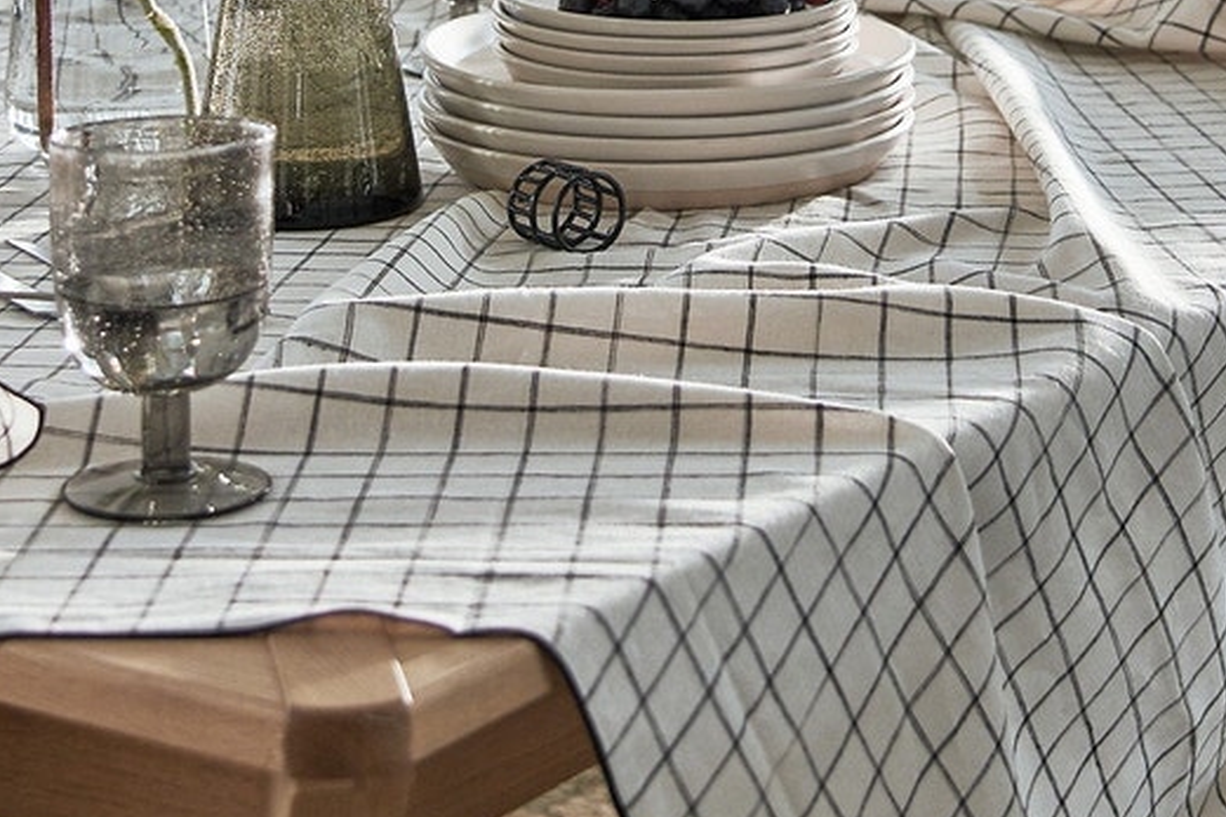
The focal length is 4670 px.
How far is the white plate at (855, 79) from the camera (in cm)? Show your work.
Edges: (424, 63), (909, 72)
True size: about 24.7 cm
Apparent size = sqrt((909 - 424)^2 + (72 - 63)^2) = 485 px
Depth = focal length * true size / apparent size = 4670 * 24.7 / 485 = 237.8 cm
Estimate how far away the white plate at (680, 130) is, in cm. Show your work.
Edges: (426, 118), (912, 112)
True size: about 24.6 cm
Apparent size = sqrt((912 - 426)^2 + (118 - 112)^2) = 486 px
Depth = focal length * true size / apparent size = 4670 * 24.6 / 486 = 236.4 cm
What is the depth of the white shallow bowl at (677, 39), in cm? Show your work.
Edges: (498, 44), (858, 39)
True size: about 18.3 cm
Apparent size = sqrt((858 - 498)^2 + (44 - 39)^2) = 360 px
Depth = focal length * true size / apparent size = 4670 * 18.3 / 360 = 237.4 cm
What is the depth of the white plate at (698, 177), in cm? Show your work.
Edges: (435, 145), (902, 148)
True size: about 23.7 cm
Apparent size = sqrt((902 - 435)^2 + (148 - 145)^2) = 467 px
Depth = focal length * true size / apparent size = 4670 * 23.7 / 467 = 237.0 cm
